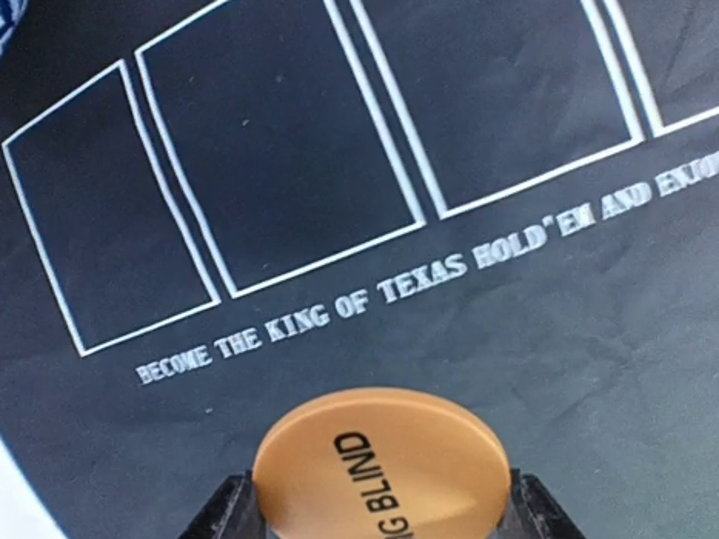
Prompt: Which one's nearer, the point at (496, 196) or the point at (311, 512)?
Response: the point at (311, 512)

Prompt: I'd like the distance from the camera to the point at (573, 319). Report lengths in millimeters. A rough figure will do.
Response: about 165 mm

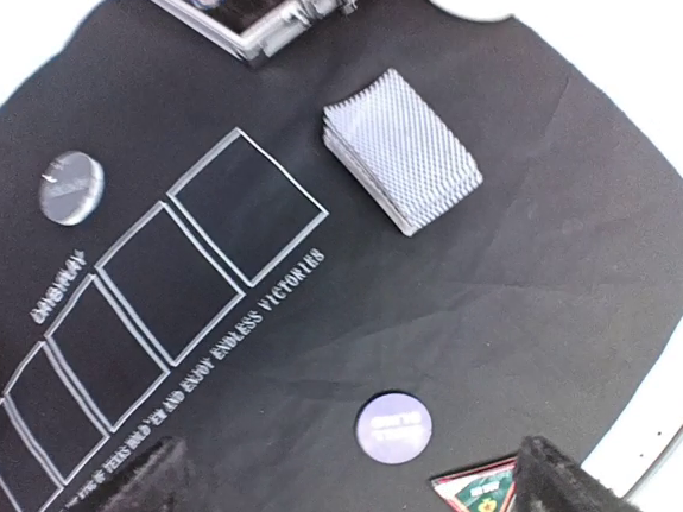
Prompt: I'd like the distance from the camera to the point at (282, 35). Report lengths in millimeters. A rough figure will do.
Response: about 274 mm

